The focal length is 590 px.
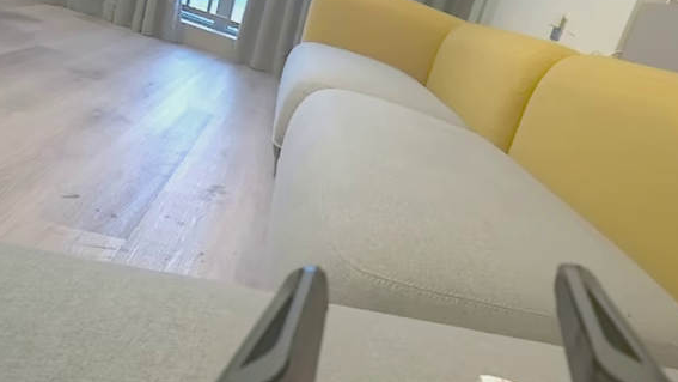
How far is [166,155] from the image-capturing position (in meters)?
1.772

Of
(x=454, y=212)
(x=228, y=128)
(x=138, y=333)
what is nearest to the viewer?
(x=138, y=333)

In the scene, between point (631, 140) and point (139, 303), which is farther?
point (631, 140)

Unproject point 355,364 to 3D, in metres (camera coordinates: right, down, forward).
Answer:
(0.010, 0.105, 0.351)

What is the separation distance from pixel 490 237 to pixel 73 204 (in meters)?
0.954

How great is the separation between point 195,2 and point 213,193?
8.185 ft

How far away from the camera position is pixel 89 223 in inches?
49.60

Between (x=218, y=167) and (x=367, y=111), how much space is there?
25.74 inches

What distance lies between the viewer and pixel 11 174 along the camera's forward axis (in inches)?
54.08

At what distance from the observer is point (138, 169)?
5.319ft

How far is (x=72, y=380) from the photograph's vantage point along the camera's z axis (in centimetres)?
28.1

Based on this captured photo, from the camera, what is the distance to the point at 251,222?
149.9cm

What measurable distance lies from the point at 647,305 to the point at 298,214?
1.557 ft

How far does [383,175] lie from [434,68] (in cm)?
201.5

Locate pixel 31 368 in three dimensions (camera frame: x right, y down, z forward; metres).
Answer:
(-0.139, 0.081, 0.284)

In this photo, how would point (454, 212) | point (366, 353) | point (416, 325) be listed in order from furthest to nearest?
point (454, 212) > point (416, 325) > point (366, 353)

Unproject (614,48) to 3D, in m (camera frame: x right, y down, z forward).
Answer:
(0.905, -0.477, 1.855)

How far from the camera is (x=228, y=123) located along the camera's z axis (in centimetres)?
232.7

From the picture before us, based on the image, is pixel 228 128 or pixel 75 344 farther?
pixel 228 128

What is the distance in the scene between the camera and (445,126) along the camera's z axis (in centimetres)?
151.8

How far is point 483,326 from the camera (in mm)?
607

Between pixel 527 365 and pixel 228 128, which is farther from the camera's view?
pixel 228 128

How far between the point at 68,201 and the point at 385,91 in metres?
0.937
